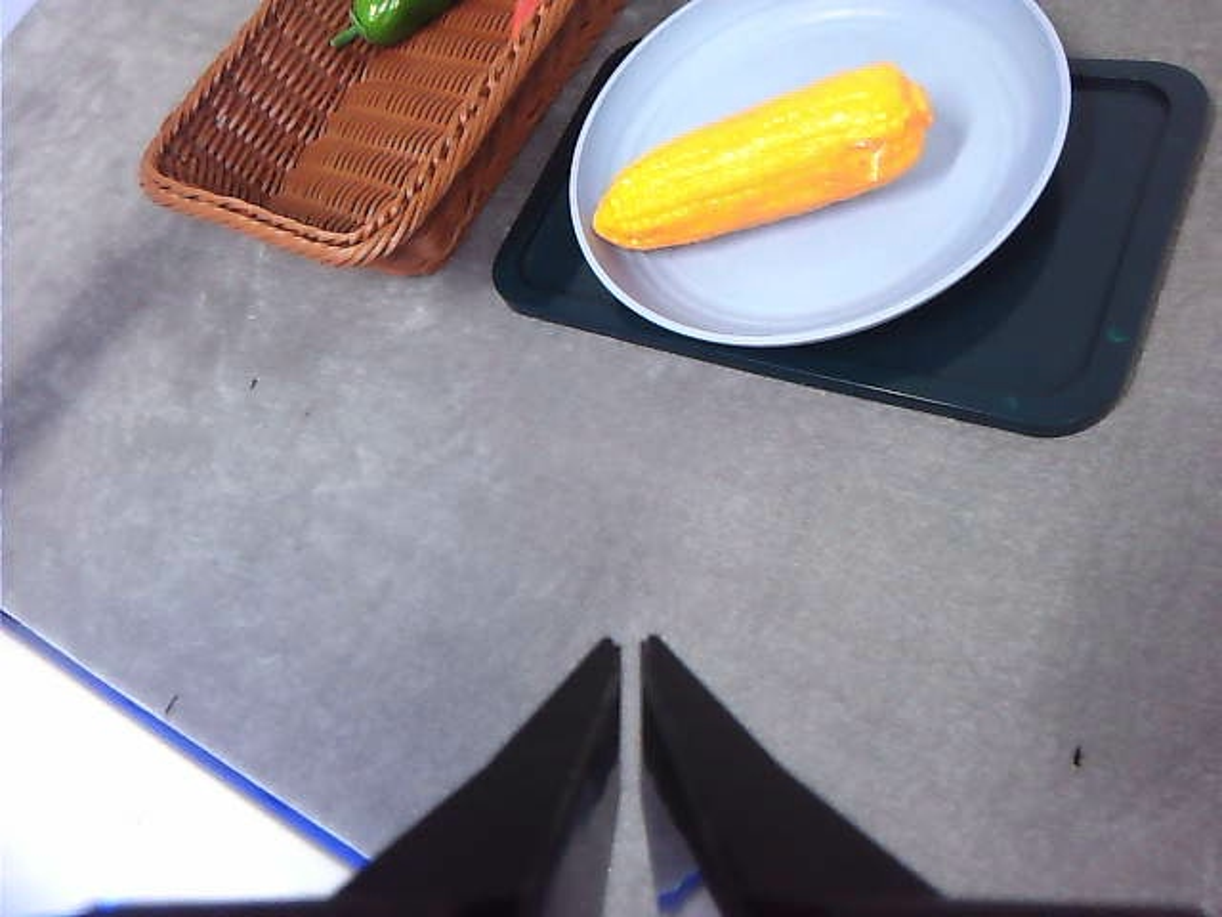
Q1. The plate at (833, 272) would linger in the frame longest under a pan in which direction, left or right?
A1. right

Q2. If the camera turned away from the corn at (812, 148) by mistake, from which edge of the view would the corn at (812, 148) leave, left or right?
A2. right

